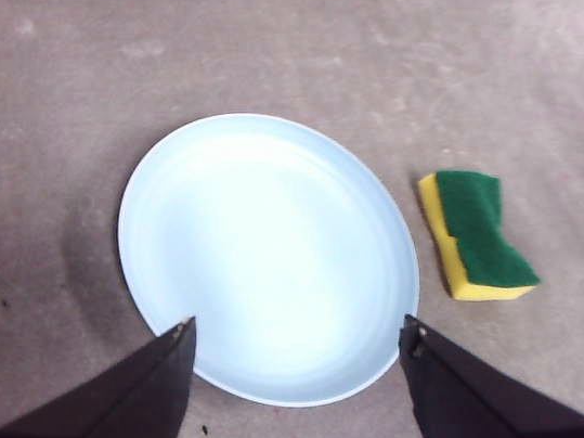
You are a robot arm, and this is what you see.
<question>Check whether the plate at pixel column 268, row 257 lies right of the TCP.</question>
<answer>no</answer>
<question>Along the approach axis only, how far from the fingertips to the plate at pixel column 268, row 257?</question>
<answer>That'd be 0.19 m.</answer>
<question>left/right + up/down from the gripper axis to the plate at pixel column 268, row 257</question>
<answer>Go 0.02 m to the left and 0.06 m down.</answer>
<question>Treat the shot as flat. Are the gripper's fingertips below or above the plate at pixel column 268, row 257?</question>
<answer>In the shot, the gripper's fingertips are below the plate at pixel column 268, row 257.</answer>
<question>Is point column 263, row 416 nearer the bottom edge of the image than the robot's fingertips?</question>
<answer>Yes.</answer>
